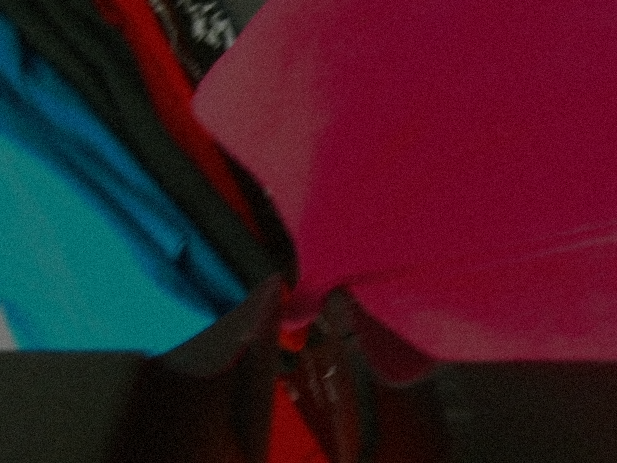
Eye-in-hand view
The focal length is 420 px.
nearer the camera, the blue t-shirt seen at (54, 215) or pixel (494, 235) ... Pixel (494, 235).
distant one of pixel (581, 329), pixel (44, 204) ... Pixel (44, 204).
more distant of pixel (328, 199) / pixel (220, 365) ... Pixel (328, 199).
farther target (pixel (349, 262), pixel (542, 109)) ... Pixel (349, 262).
